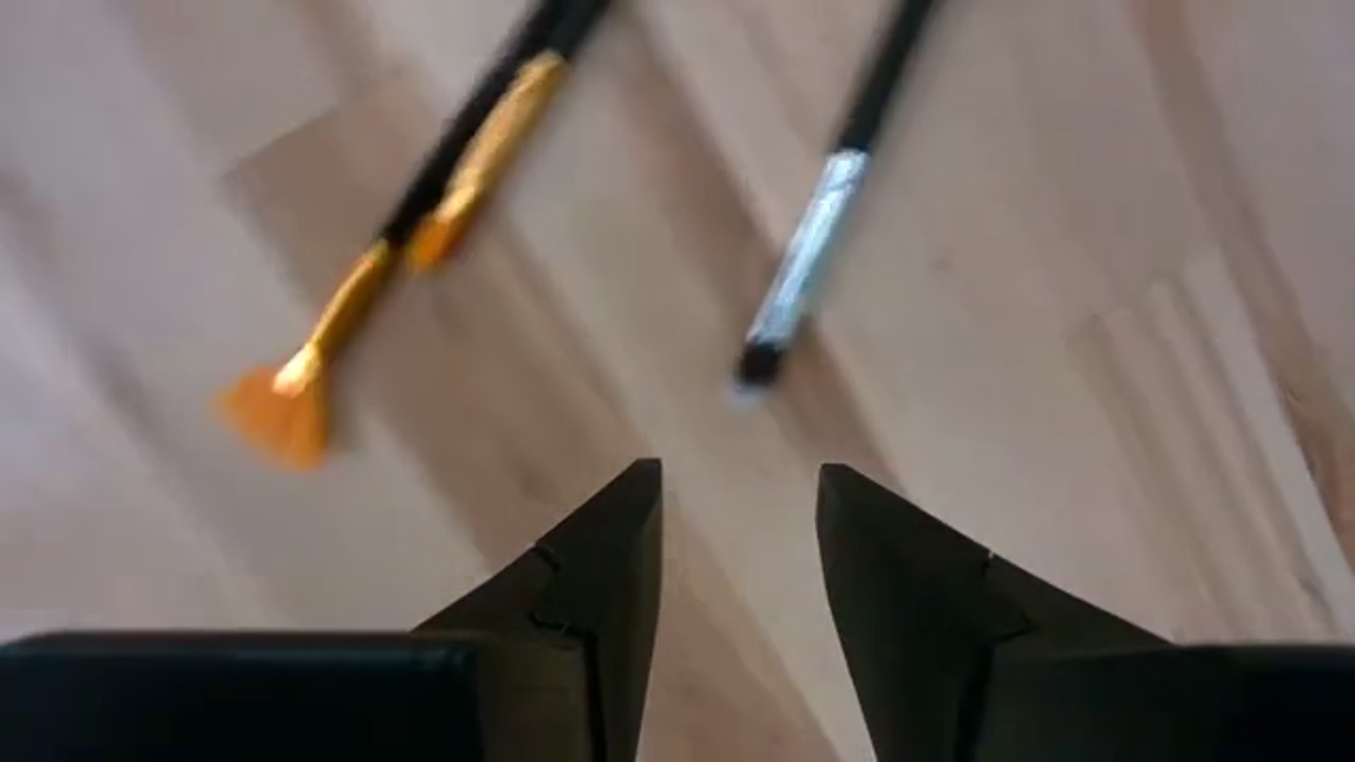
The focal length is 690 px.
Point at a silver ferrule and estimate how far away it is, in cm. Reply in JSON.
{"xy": [843, 170], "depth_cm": 14.3}
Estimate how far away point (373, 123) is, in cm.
13.3
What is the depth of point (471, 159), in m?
0.135
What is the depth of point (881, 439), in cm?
15.4
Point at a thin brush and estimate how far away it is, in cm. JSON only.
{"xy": [276, 409], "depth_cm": 13.9}
